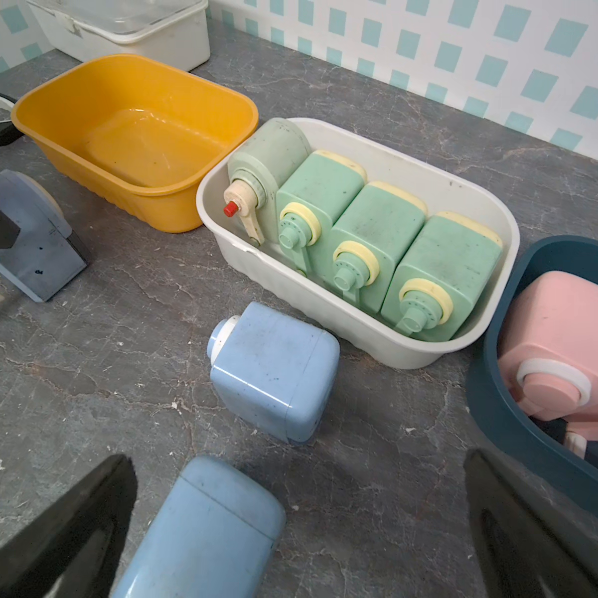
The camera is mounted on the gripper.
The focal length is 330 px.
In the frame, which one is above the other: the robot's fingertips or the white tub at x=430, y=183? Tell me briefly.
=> In the frame, the white tub at x=430, y=183 is above the robot's fingertips.
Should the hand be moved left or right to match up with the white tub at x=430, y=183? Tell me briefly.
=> right
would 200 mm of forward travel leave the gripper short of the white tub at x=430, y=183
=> yes
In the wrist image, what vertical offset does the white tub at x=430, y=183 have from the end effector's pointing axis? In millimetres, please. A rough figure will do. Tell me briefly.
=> Nudge it 32 mm up.
